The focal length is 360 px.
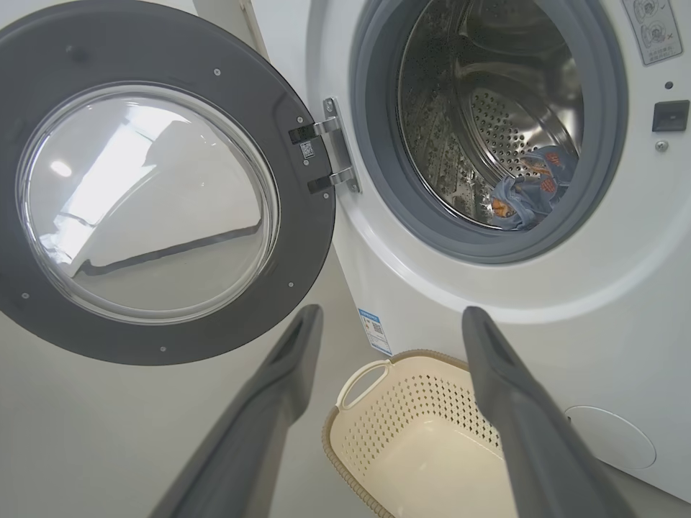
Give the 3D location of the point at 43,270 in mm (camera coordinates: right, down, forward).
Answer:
(-367, 14, 456)

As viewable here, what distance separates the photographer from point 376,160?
1.732 ft

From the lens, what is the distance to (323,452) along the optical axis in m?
0.626

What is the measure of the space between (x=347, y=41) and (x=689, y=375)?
536 mm

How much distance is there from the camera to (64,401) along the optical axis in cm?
96.3

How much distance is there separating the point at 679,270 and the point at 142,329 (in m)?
0.634

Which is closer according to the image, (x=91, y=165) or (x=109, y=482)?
(x=91, y=165)

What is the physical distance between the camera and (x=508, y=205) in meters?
0.468

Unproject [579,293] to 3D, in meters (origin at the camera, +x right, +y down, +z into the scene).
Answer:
(0.260, 0.038, 0.368)

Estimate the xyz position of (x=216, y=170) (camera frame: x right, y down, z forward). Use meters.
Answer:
(-0.168, -0.115, 0.488)

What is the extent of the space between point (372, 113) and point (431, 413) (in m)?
0.508

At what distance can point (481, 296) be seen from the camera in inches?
19.19

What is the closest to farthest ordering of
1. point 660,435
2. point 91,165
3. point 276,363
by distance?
point 276,363 → point 660,435 → point 91,165

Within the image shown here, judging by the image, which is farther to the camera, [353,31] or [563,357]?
[353,31]

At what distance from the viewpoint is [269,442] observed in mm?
69

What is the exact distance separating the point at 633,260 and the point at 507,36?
53.5cm

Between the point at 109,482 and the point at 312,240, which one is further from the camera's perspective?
the point at 109,482

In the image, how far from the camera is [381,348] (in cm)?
78.3

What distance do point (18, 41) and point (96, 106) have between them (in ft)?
0.295

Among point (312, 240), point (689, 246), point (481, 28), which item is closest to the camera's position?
point (689, 246)

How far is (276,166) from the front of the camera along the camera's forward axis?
0.525m

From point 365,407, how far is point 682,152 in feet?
1.669

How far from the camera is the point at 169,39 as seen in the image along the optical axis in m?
0.445
